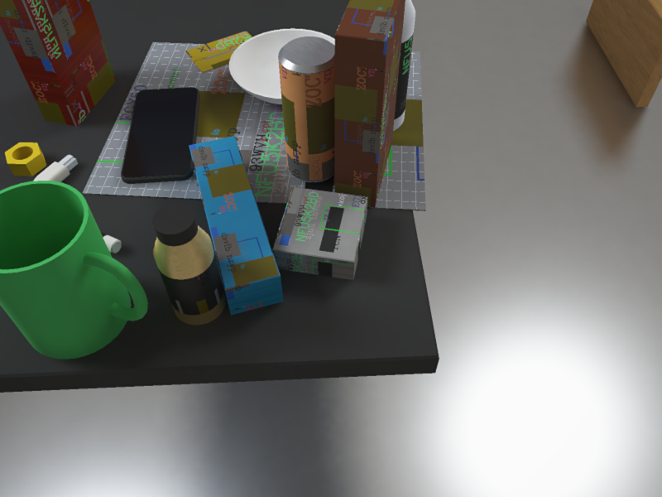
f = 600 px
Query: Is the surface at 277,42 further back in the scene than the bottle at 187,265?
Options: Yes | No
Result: Yes
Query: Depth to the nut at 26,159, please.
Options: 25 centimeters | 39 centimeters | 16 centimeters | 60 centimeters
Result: 60 centimeters
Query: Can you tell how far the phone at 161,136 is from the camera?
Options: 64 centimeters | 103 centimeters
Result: 64 centimeters
